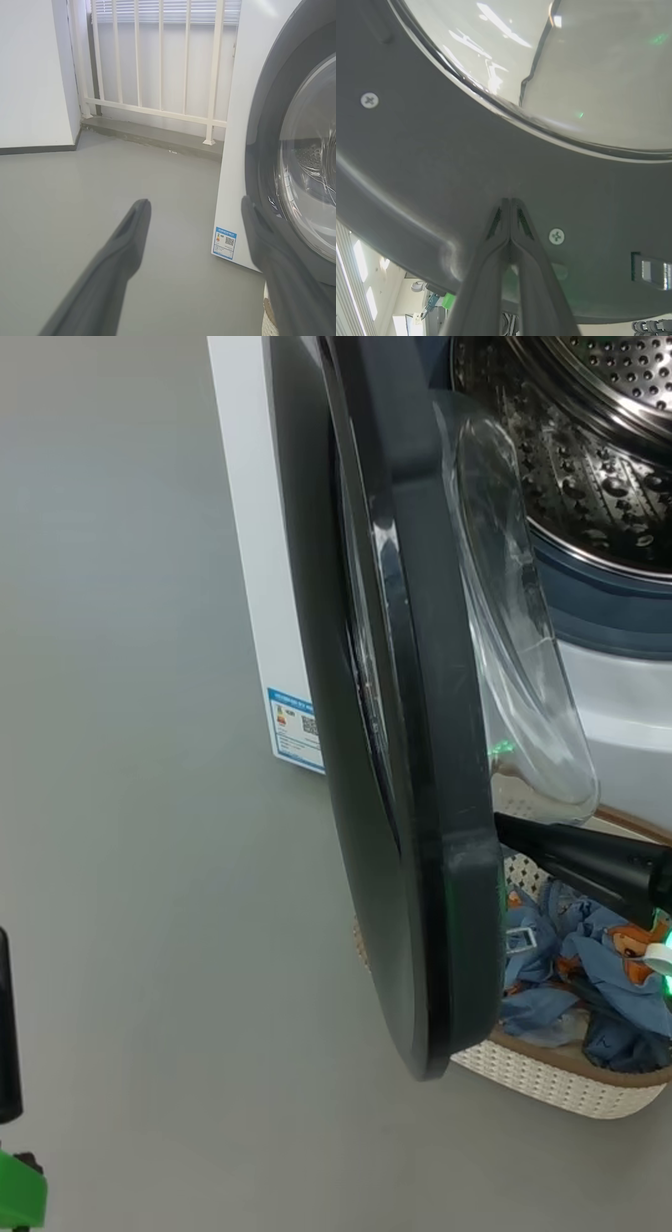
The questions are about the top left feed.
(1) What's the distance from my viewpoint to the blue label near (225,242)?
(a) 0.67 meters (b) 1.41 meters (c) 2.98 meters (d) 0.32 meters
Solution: (a)
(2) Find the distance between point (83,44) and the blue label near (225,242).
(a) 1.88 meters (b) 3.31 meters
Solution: (a)
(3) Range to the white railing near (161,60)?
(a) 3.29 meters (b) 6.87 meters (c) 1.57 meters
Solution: (c)
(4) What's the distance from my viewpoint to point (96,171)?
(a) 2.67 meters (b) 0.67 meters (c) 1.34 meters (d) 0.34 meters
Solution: (c)
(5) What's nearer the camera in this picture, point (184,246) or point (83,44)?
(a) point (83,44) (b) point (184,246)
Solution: (b)
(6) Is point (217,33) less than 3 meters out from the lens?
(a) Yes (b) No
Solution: (a)
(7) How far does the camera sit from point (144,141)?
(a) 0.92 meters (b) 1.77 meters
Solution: (b)
